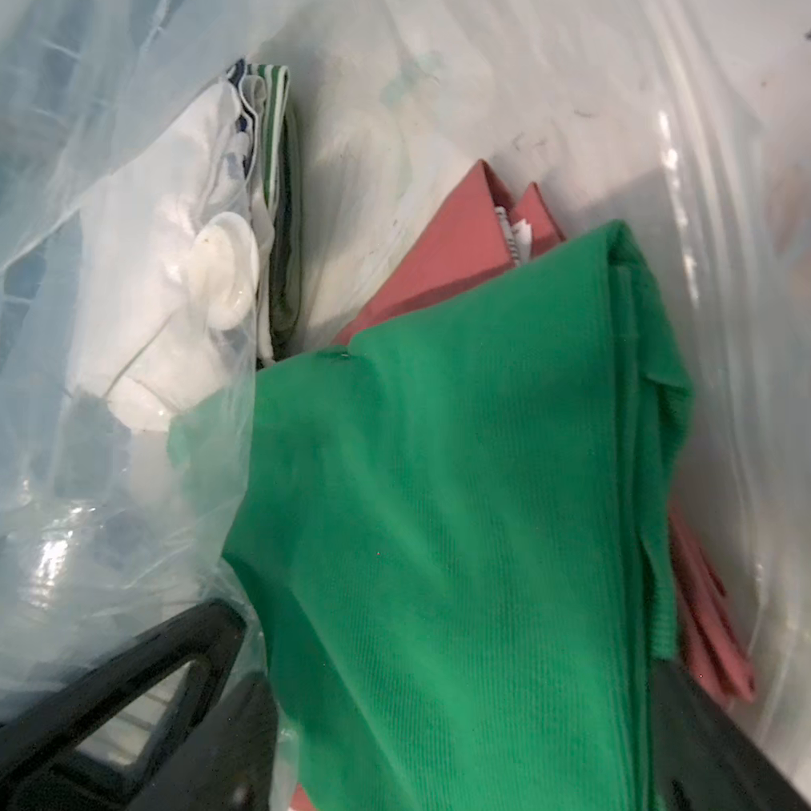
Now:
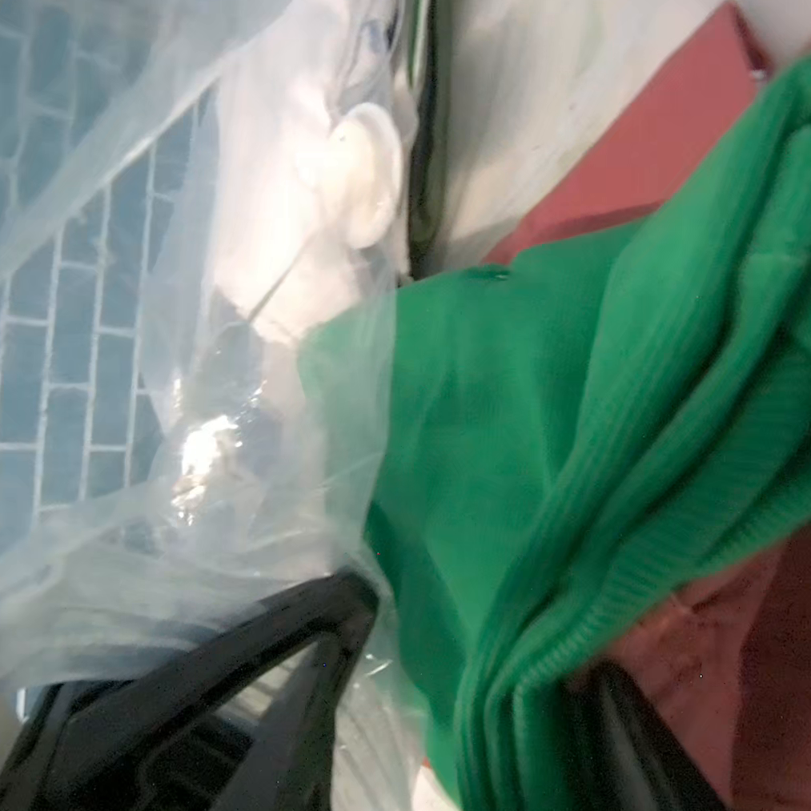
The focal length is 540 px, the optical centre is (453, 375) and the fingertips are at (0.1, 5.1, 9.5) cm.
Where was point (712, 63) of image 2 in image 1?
[474, 199]
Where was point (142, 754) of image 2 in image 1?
[12, 786]
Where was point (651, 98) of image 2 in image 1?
[440, 221]
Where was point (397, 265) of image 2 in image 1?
[259, 346]
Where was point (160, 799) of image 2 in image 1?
out of view
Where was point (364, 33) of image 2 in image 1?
[224, 162]
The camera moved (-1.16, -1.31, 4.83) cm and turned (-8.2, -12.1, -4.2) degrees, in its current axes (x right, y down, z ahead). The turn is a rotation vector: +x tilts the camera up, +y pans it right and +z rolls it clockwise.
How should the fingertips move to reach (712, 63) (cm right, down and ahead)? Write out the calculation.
Same point in image 1: (474, 199)
Lens distortion: small
With the camera's turn undone = (474, 199) rotated by (8.2, 12.1, 4.2) degrees = (613, 107)
Shift in x = 613 - 712 = -99 px
Pixels from centre = 613 - 453 = 160 px
Depth = (focal length * move right - pixels from centre * move ahead) / shift = (540 * (-1.16) - 160 * 4.83) / (-99) = (-626.4 - 772.8) / (-99) = -1399.2 / (-99) = 14.1 cm
Right of the camera ~ 6.8 cm
Down from the camera ~ -7.6 cm
From the fingertips = (right, down, depth) - fingertips = (6.8, -7.6, 14.1) - (0.1, 5.1, 9.5) = (6.7, -12.7, 4.6) cm
Is that point where the fingertips would close? no
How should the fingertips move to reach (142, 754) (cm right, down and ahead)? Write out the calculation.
Same point in image 1: (12, 786)
Lens distortion: small
With the camera's turn undone = (12, 786) rotated by (8.2, 12.1, 4.2) degrees = (182, 611)
Shift in y = 611 - 754 = -143 px
Pixels from centre = 611 - 375 = 236 px
Depth = (focal length * move down - pixels from centre * move ahead) / shift = (540 * (-1.31) - 236 * 4.83) / (-143) = (-707.4 - 1139.88) / (-143) = -1847.28 / (-143) = 12.9 cm
Right of the camera ~ -7.5 cm
Down from the camera ~ 8.5 cm
From the fingertips = (right, down, depth) - fingertips = (-7.5, 8.5, 12.9) - (0.1, 5.1, 9.5) = (-7.6, 3.4, 3.4) cm
Is that point where the fingertips would close? no
